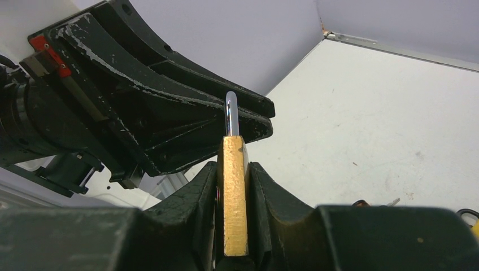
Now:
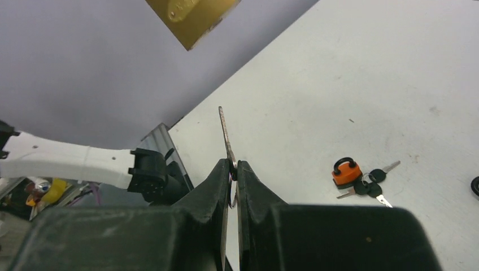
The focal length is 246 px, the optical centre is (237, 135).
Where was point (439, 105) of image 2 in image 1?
[422, 151]
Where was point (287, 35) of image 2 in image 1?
[286, 83]
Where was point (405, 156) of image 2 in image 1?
[403, 194]
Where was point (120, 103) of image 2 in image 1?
hidden
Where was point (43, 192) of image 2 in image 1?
hidden
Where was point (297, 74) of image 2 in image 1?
[301, 121]
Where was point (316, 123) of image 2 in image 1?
[325, 166]
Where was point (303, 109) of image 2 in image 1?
[311, 153]
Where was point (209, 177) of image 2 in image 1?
on the gripper
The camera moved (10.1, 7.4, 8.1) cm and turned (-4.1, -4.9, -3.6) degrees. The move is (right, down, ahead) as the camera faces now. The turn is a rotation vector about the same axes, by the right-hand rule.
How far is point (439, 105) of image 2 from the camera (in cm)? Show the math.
Match in image 1: (422, 151)
Lens distortion: small
Without the rotation = (422, 151) rotated by (4.1, 4.9, 3.6) degrees = (455, 147)
Shift in y = 147 − 105 = 42 px
Pixels from centre = 147 − 135 = 12 px
Depth = (focal length × move down − pixels from centre × move ahead) ÷ shift = (246 × 7.4 − 12 × 8.1) ÷ 42 = (1820.4 − 97.2) ÷ 42 = 1723.2 ÷ 42 = 41.0 cm
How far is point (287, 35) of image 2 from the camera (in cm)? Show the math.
Match in image 1: (286, 83)
Lens distortion: small
Without the rotation = (286, 83) rotated by (4.1, 4.9, 3.6) degrees = (313, 67)
Shift in y = 67 − 35 = 32 px
Pixels from centre = 67 − 135 = -68 px
Depth = (focal length × move down − pixels from centre × move ahead) ÷ shift = (246 × 7.4 − (-68) × 8.1) ÷ 32 = (1820.4 − (-550.8)) ÷ 32 = 2371.2 ÷ 32 = 74.1 cm
